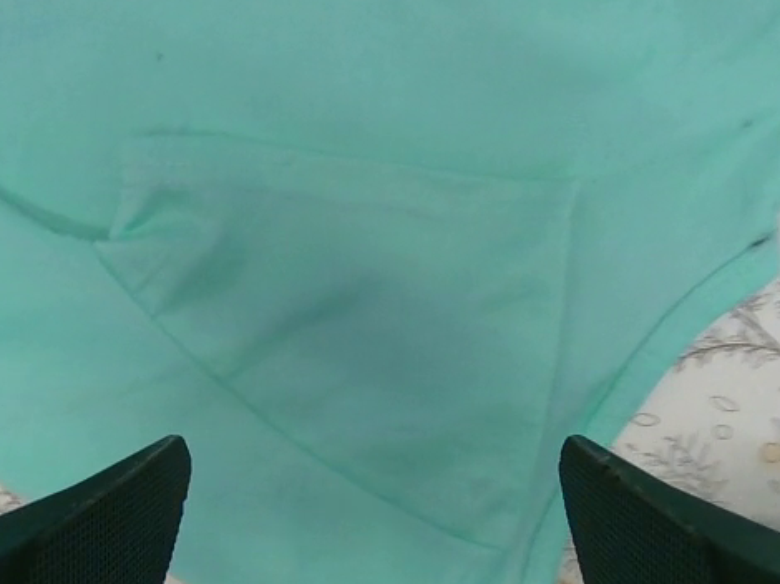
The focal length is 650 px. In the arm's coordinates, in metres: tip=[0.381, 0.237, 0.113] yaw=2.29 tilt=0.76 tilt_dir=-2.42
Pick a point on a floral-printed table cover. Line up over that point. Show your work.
Floral-printed table cover: pixel (774, 418)
Where the gripper would land: (376, 387)
Offset right in the image: about 0.157 m
Offset up in the image: about -0.012 m
Image right, in the arm's axes = (cos(yaw), sin(yaw)) = (cos(2.29), sin(2.29)) = (-0.659, 0.752)
Image up, in the arm's axes = (-sin(yaw), cos(yaw)) = (-0.752, -0.659)
Move = offset right * image right + offset up * image up = 0.157 * (-0.659, 0.752) + (-0.012) * (-0.752, -0.659) = (-0.094, 0.126) m
Goal = tip + move = (0.381, 0.237) + (-0.094, 0.126) = (0.287, 0.363) m
Distance to move = sqrt((-0.094)^2 + 0.126^2) = 0.157 m
Lined up to begin with (within 0.02 m)? 0.157 >= 0.02, so no
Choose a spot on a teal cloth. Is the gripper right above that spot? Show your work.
Teal cloth: pixel (369, 228)
Where the gripper would land: (376, 387)
Offset right in the image: about -0.003 m
Offset up in the image: about 0.059 m
Image right, in the arm's axes = (cos(yaw), sin(yaw)) = (cos(2.29), sin(2.29)) = (-0.659, 0.752)
Image up, in the arm's axes = (-sin(yaw), cos(yaw)) = (-0.752, -0.659)
Move = offset right * image right + offset up * image up = -0.003 * (-0.659, 0.752) + 0.059 * (-0.752, -0.659) = (-0.042, -0.041) m
Goal = tip + move = (0.381, 0.237) + (-0.042, -0.041) = (0.339, 0.196) m
Distance to move = sqrt((-0.042)^2 + (-0.041)^2) = 0.059 m
Lined up (within 0.02 m)? 0.059 >= 0.02, so no
